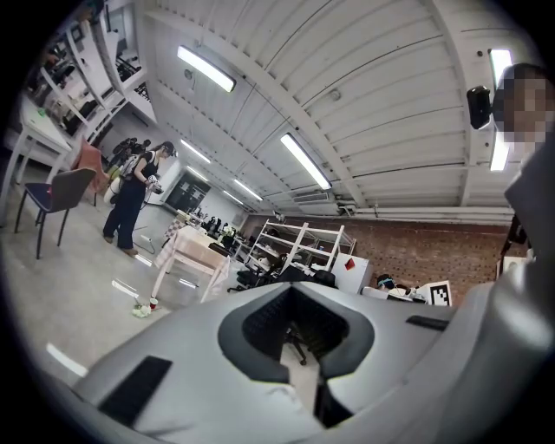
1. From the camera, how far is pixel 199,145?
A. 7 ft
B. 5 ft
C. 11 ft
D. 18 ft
C
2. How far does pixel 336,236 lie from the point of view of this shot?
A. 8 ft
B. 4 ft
A
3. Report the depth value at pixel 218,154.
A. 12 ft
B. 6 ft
A
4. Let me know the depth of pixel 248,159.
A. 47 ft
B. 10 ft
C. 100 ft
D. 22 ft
B
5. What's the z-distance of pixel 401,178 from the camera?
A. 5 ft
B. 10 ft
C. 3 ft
A
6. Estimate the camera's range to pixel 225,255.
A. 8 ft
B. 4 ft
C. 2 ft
B
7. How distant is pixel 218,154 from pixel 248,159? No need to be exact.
4 ft
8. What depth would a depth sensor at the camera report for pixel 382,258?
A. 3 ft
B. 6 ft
B
